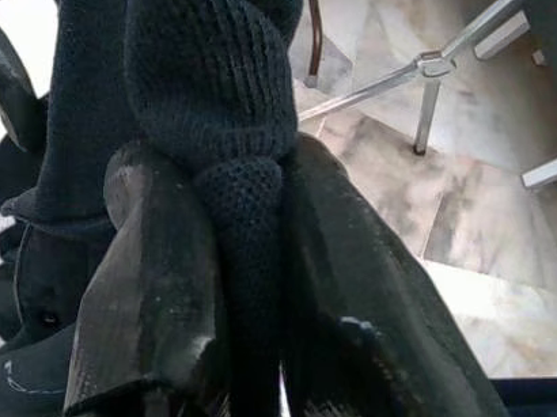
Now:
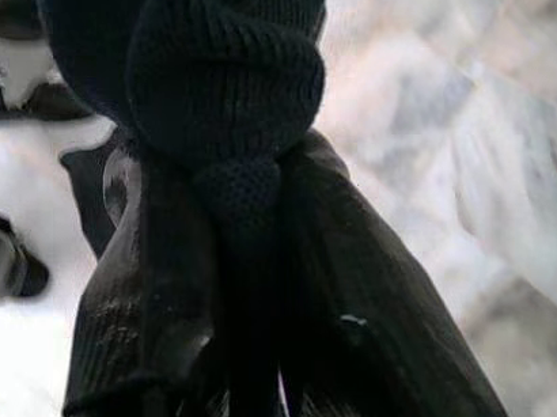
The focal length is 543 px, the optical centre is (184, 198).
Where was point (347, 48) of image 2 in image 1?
hidden
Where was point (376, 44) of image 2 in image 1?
hidden
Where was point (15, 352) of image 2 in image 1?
out of view
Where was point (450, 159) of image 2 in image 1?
hidden
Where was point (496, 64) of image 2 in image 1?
hidden
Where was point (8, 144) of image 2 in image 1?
out of view
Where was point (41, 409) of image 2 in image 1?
out of view
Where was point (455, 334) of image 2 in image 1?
on the gripper
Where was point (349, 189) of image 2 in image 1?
on the gripper
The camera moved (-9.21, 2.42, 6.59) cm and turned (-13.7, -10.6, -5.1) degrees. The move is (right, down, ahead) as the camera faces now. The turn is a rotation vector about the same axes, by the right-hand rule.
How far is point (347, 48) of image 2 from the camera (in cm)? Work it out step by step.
Same point in image 1: hidden, so can't triangulate
Depth ≈ 94.4 cm
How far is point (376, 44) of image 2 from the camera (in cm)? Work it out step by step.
Same point in image 1: hidden, so can't triangulate
Depth ≈ 95.4 cm
